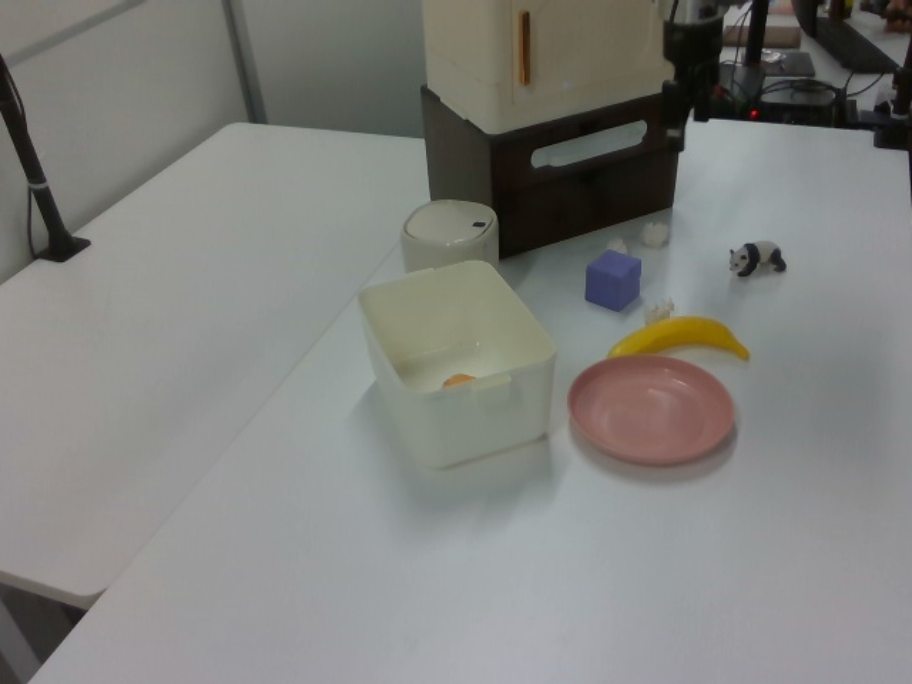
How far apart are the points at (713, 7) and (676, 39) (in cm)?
5.8
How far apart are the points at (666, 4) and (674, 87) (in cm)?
10.0
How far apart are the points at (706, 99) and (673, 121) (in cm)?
11.6
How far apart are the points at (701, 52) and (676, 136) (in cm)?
11.1
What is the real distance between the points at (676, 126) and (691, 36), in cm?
11.1
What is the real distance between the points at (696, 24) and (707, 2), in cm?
3.4
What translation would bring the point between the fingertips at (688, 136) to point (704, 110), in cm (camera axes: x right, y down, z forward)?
2.5, -3.9, 1.2
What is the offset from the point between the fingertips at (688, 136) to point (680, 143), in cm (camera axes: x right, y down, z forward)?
-2.3, 1.9, -4.2
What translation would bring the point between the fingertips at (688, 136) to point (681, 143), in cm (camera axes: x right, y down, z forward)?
-2.1, 2.0, -4.3
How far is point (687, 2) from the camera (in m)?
1.06
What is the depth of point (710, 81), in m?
1.18
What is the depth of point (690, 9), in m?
1.06
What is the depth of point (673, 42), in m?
1.10
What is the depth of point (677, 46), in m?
1.10
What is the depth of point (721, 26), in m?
1.09
